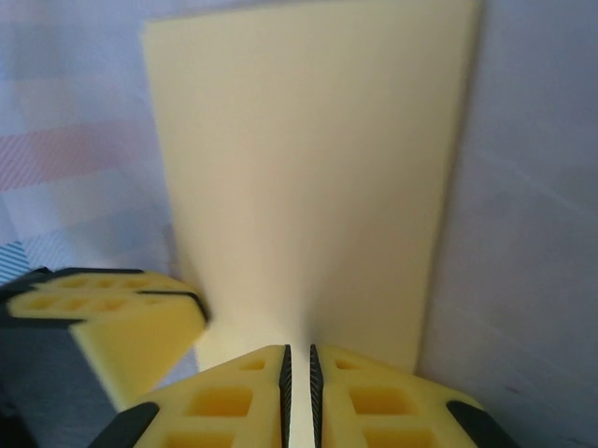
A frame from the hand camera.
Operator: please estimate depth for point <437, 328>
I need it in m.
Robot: It's about 0.067 meters away.
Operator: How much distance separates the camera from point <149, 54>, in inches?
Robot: About 4.3 inches from the camera.
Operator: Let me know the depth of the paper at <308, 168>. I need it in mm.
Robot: Depth: 77 millimeters.
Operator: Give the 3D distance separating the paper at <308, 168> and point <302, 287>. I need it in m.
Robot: approx 0.032 meters
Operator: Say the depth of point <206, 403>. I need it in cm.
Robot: Around 7.0 centimeters.
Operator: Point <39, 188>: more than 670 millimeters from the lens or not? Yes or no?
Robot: No.
